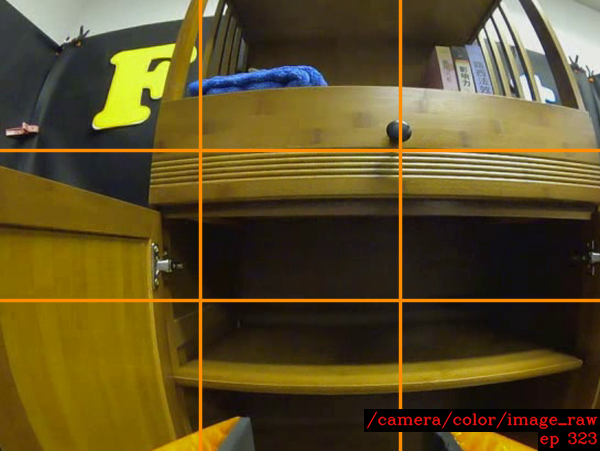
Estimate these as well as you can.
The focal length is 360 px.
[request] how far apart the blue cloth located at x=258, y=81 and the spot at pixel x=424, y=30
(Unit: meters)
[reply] roughly 0.554 m
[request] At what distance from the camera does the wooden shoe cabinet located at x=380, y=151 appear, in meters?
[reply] roughly 0.372 m
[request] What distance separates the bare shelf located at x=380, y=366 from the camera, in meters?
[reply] roughly 0.422 m
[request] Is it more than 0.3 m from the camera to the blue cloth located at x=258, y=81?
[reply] yes
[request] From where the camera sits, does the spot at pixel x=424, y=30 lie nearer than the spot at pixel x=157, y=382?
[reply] no
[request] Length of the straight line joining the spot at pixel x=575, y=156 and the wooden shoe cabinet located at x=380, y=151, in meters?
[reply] roughly 0.265 m
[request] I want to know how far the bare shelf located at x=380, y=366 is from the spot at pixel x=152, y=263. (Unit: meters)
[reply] roughly 0.322 m
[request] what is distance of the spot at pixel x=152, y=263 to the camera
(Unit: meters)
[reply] roughly 0.372 m
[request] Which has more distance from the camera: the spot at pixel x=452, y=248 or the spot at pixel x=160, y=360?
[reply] the spot at pixel x=452, y=248
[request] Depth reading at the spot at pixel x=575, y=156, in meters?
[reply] roughly 0.342 m
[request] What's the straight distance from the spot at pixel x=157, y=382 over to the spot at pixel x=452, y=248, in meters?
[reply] roughly 0.642 m
